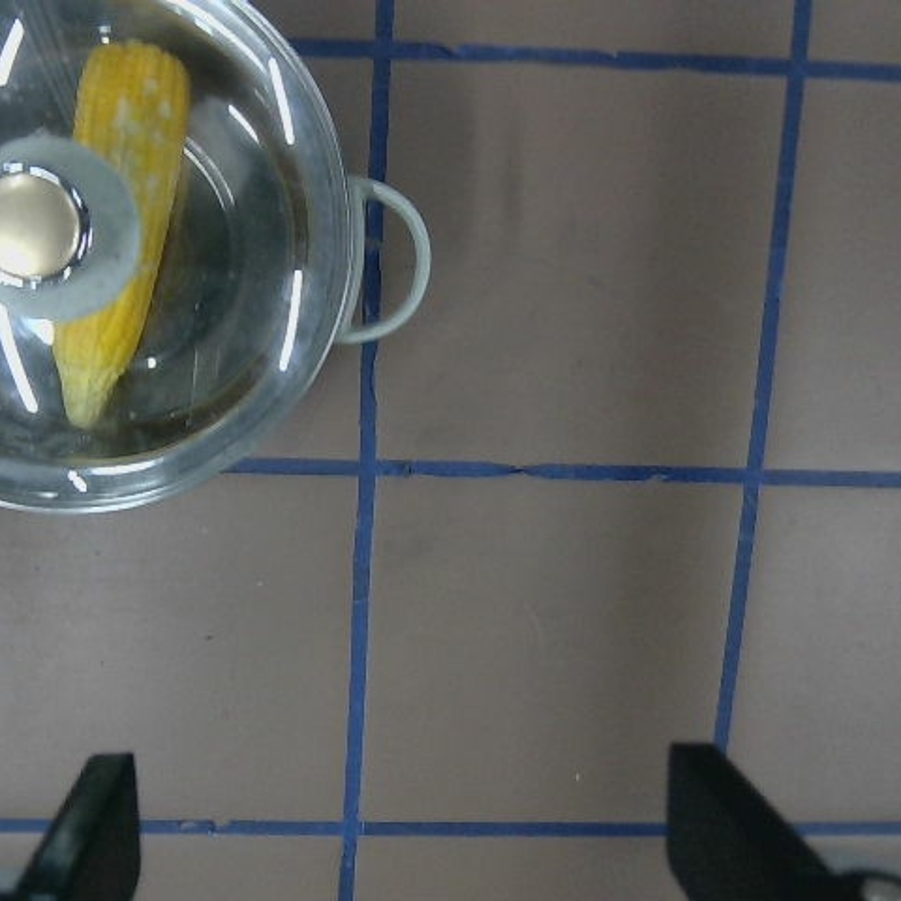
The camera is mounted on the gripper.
To line the hand up with the corn at x=134, y=92, how far left or right, and how far up or down (centimetres)? No need to be exact.
Answer:
It needs 10 centimetres to the left and 19 centimetres up.
Estimate the distance from the fingertips to the lid at x=14, y=183. (Unit: centimetres) No need to be exact.
Answer:
Close to 24 centimetres.
From the fingertips, how far forward (along the gripper axis) is the corn at x=134, y=92 (centimetres)? No need to be exact.
Answer:
Estimated 25 centimetres.
